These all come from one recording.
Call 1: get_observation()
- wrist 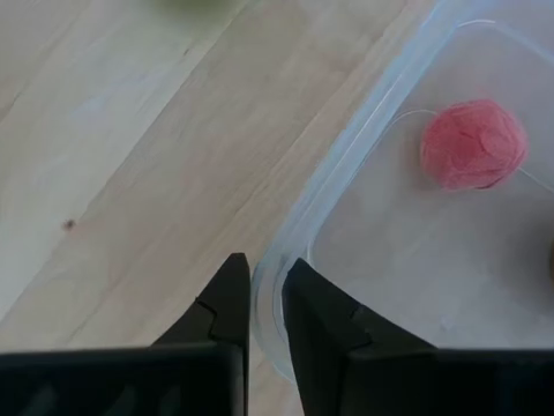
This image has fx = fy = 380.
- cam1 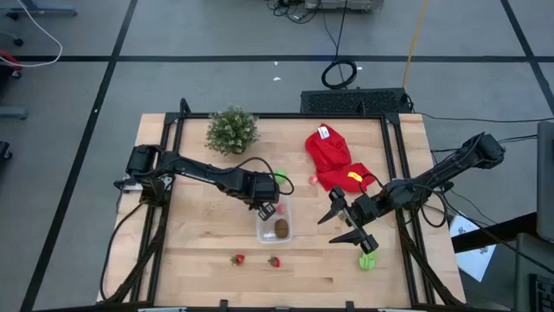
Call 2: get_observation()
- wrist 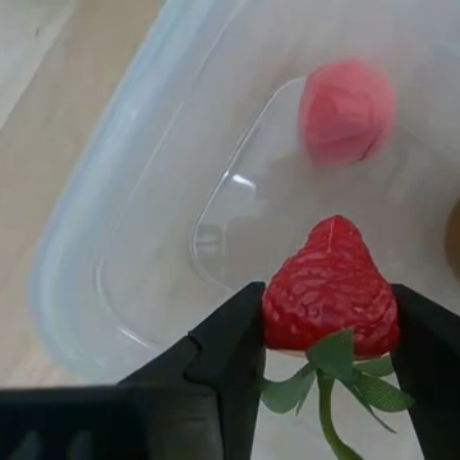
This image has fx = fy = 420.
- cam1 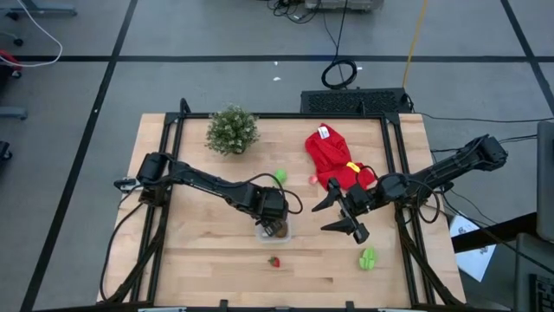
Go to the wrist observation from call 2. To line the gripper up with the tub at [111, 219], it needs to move 7.3 centimeters left.
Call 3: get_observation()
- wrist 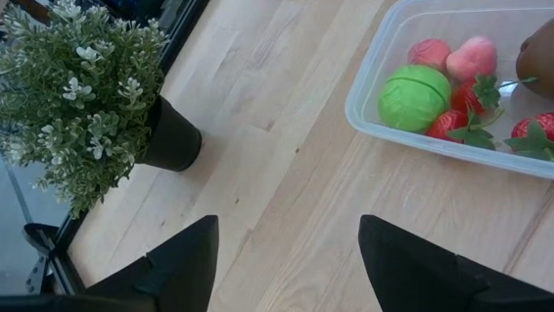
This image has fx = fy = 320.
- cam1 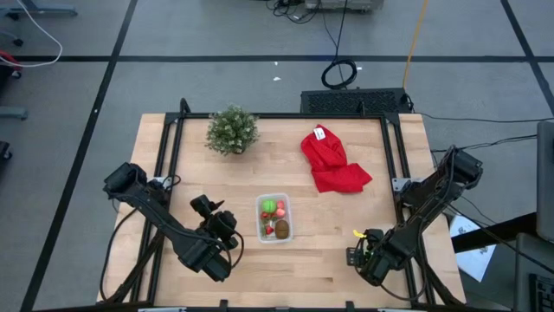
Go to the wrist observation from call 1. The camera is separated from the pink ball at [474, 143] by 11.9 centimeters.
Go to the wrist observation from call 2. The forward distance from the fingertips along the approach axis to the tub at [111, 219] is 4.0 centimeters.
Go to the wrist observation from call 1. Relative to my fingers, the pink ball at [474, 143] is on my right.
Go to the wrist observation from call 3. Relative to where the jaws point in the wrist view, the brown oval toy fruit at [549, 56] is 5.9 centimeters up.
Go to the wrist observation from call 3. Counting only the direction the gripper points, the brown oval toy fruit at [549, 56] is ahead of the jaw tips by 10.4 centimeters.
